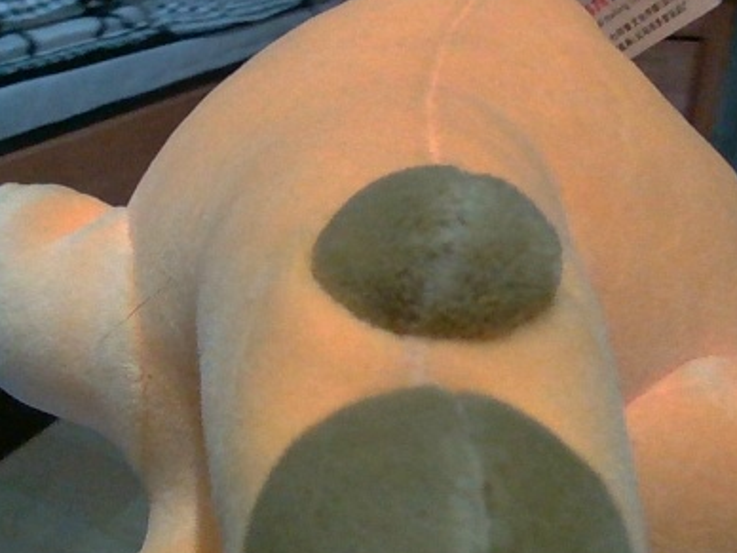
* **camera depth of pixel (608, 198):** 5 in
* **deeper of the orange-yellow plush toy at pixel (470, 369) and pixel (101, 249):** Pixel (101, 249)
* **pixel (285, 259) distance from lens:** 3 in
* **camera depth of pixel (572, 327):** 3 in
* **farther of pixel (470, 21) and pixel (473, 356):** Pixel (470, 21)
* **pixel (473, 356) distance from pixel (470, 21):** 3 in
* **depth to pixel (472, 8):** 5 in
* **3D dist pixel (608, 198) to pixel (572, 327):** 2 in
